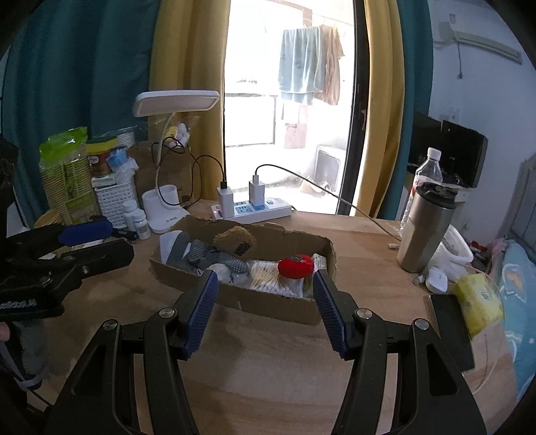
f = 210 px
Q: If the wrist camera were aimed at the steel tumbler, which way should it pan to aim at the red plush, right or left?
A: left
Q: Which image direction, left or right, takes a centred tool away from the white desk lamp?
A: right
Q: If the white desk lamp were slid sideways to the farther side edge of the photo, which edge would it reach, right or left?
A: right
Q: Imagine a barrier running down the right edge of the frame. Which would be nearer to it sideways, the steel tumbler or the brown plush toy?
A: the steel tumbler
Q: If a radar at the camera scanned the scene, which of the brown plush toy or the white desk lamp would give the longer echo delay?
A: the white desk lamp
